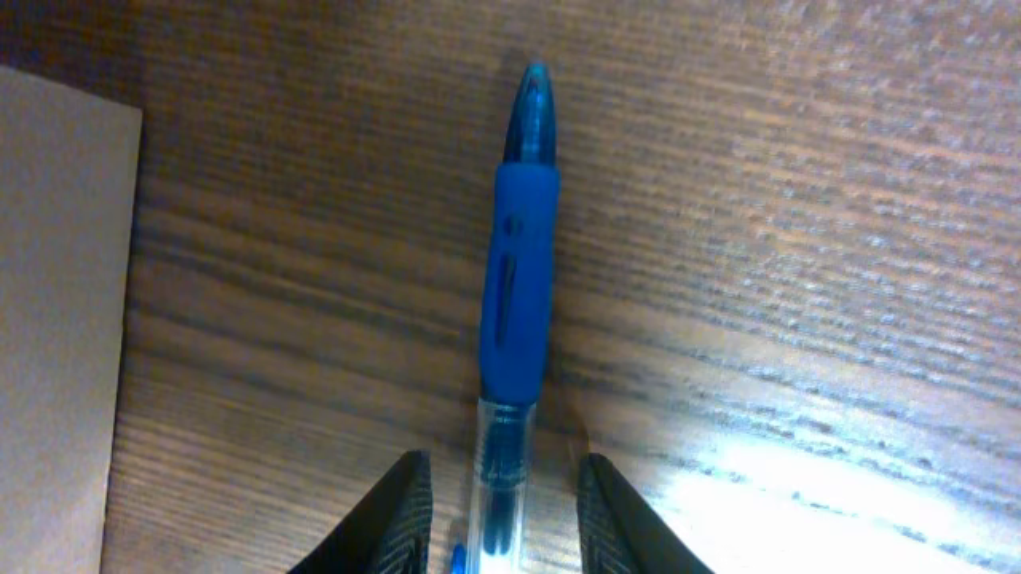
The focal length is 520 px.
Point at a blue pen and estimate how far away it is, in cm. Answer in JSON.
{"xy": [519, 268], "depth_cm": 8.6}
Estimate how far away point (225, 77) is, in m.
0.101
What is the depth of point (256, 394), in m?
0.107
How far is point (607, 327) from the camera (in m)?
0.096
